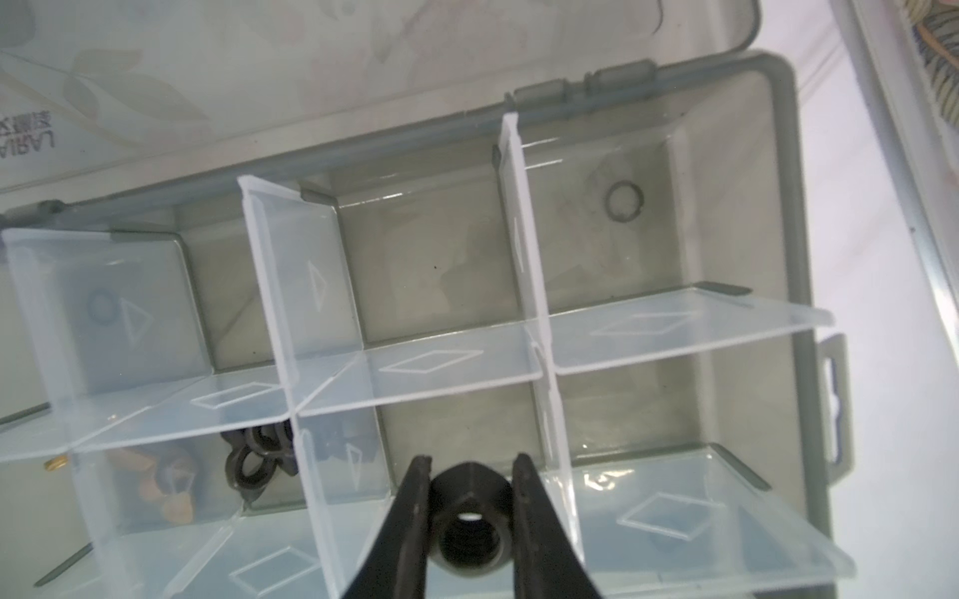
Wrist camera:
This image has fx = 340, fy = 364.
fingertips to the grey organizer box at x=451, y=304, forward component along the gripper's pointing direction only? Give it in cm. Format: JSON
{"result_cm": 6.6}
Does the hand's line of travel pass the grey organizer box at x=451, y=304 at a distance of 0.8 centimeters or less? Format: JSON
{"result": false}
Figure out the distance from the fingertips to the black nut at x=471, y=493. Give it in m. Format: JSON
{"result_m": 0.014}
